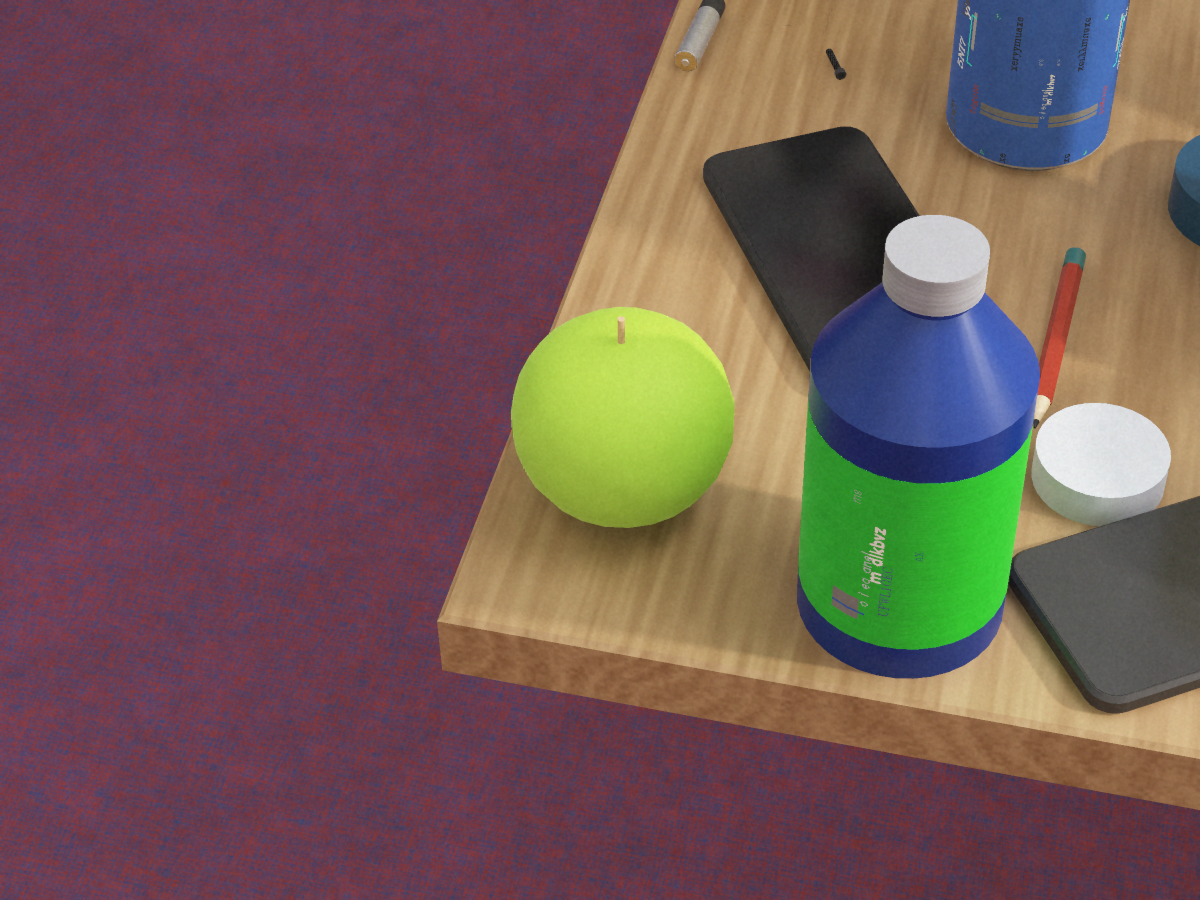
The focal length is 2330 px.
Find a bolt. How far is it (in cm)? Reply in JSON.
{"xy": [836, 65], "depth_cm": 98.6}
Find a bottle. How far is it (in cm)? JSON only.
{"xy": [915, 460], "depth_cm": 68.6}
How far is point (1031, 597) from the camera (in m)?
0.77
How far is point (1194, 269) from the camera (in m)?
0.90
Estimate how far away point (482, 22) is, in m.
2.18
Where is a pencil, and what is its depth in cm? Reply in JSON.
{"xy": [1058, 329], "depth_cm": 86.3}
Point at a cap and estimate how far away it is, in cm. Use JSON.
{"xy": [1100, 463], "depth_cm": 80.4}
